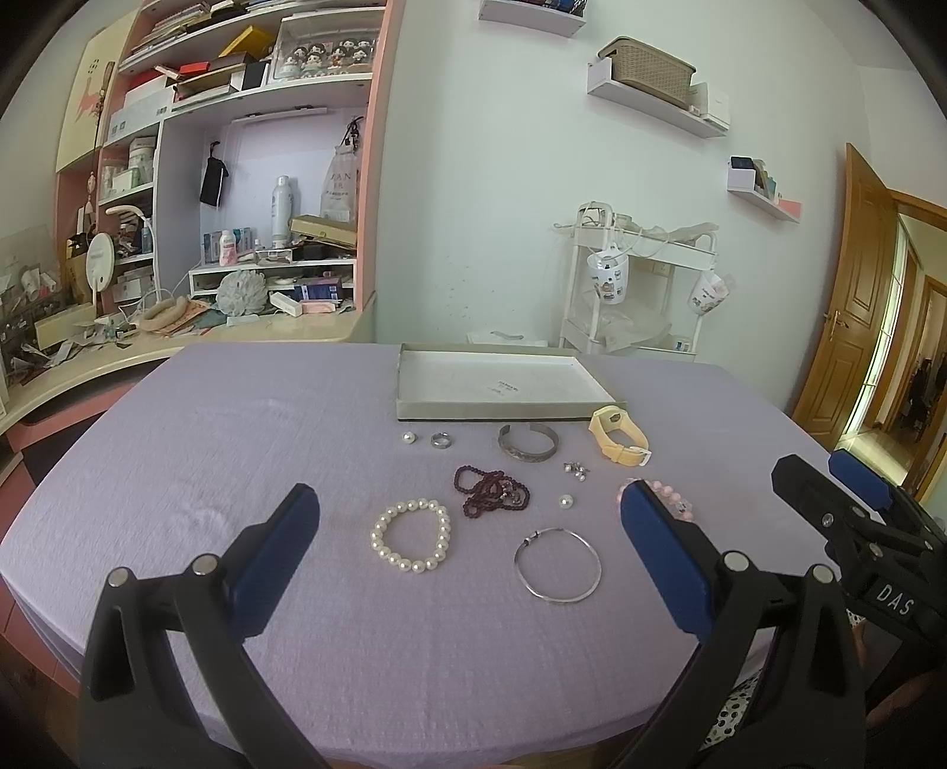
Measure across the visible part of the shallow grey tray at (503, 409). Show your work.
True size ≈ 30.6 cm
Opposite edges: (395, 382), (600, 384)
Size in pixels = √((600 - 395)² + (384 - 382)²) = 205 px
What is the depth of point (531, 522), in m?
0.294
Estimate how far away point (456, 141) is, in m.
0.875
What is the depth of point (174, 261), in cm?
73.0
